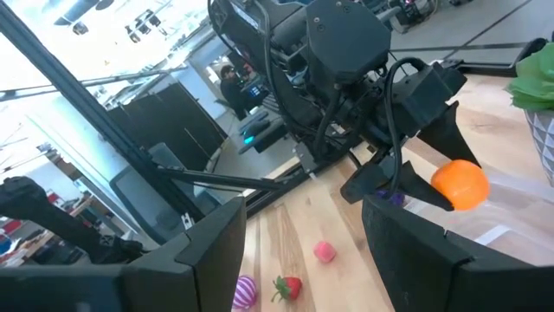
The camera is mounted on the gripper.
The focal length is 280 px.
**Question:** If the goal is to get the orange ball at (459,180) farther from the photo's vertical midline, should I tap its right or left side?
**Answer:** Left.

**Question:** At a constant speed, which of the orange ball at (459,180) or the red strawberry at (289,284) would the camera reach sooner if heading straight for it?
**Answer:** The orange ball.

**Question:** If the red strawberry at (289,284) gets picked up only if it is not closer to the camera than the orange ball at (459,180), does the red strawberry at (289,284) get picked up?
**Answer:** Yes.

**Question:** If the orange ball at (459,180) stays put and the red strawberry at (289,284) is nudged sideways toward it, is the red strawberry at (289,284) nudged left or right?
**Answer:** Right.

